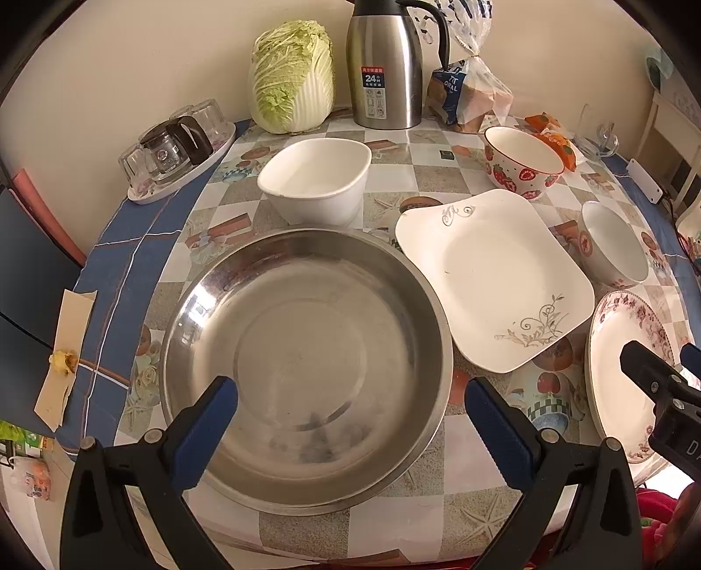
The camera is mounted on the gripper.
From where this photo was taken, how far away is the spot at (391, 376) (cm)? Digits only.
19.7
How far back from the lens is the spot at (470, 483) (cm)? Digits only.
14.8
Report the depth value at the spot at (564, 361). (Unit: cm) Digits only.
18.0
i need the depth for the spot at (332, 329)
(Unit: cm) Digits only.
22.1
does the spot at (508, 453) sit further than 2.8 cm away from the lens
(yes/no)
yes
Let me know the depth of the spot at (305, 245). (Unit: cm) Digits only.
24.3
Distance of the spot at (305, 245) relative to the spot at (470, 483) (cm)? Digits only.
24.4
